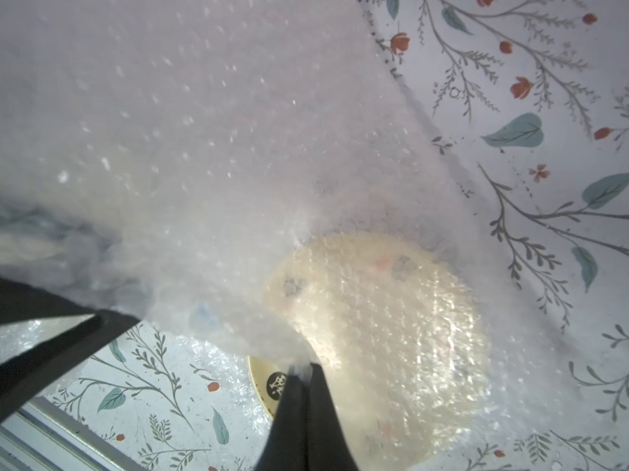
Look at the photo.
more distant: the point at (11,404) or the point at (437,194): point at (437,194)
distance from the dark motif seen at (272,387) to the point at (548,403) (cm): 18.8
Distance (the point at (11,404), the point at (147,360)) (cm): 17.9
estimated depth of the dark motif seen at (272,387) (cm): 19.3
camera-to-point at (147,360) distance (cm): 22.0
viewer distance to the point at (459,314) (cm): 18.0
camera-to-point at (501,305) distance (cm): 18.0
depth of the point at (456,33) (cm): 16.5
